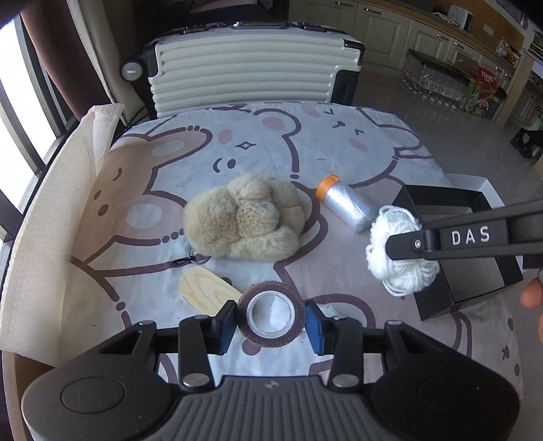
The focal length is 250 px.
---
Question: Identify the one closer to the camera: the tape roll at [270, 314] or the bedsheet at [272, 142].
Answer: the tape roll

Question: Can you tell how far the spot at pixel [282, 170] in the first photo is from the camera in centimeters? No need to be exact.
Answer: approx. 41 cm

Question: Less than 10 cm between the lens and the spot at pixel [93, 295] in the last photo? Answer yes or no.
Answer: no

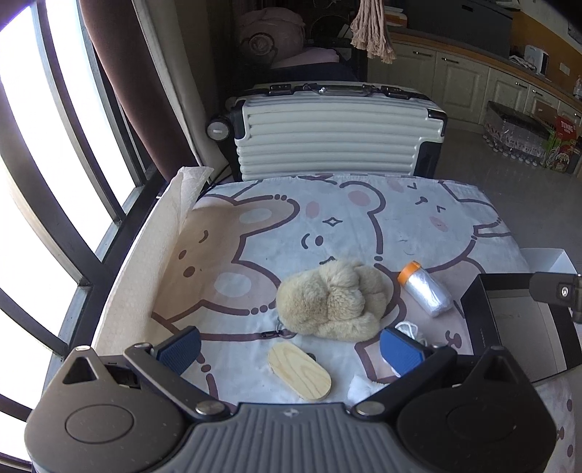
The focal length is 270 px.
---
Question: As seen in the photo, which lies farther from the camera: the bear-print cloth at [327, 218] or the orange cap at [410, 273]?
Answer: the bear-print cloth

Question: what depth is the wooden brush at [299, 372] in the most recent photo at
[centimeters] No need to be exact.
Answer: approx. 32 cm

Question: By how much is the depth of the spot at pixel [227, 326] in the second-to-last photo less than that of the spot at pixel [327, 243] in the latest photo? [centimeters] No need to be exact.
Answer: 36 cm

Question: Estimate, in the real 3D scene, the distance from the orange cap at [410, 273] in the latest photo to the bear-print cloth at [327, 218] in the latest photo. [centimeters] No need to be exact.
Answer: approx. 20 cm

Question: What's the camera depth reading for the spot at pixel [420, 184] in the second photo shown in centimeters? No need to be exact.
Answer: approx. 56 cm

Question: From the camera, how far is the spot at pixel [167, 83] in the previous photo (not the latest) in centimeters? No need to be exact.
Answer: approx. 43 cm

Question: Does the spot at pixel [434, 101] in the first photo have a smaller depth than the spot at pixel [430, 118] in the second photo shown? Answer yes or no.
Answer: no

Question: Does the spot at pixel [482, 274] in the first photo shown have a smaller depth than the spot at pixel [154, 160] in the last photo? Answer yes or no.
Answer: yes

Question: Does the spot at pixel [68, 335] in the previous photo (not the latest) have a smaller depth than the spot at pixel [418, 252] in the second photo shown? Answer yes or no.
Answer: yes

